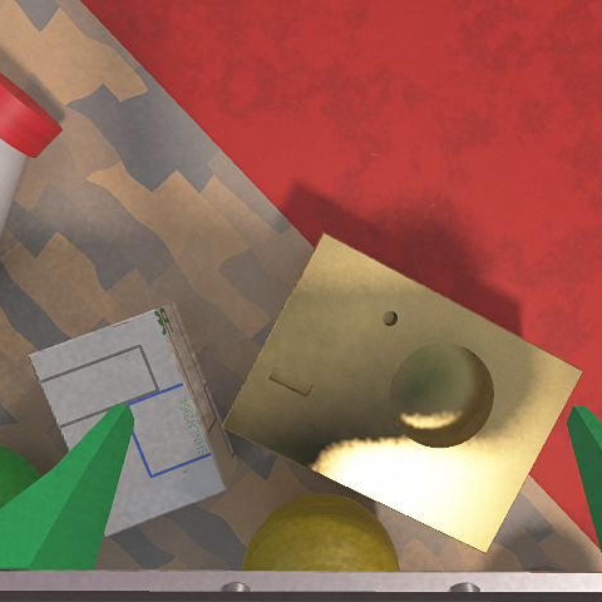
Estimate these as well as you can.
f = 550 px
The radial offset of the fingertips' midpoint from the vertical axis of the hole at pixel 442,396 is 33 millimeters.
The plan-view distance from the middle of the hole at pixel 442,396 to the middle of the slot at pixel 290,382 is 48 millimeters.
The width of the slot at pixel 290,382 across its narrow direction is 4 millimeters.
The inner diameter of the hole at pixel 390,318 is 5 millimeters.
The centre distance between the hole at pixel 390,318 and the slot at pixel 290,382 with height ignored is 37 millimeters.
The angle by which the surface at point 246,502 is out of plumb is 90 degrees.
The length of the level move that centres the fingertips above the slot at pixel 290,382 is 15 millimeters.
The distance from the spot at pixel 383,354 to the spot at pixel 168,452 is 82 millimeters.
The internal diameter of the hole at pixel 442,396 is 34 millimeters.
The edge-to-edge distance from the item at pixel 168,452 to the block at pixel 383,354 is 11 millimeters.
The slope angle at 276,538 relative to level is 66 degrees.
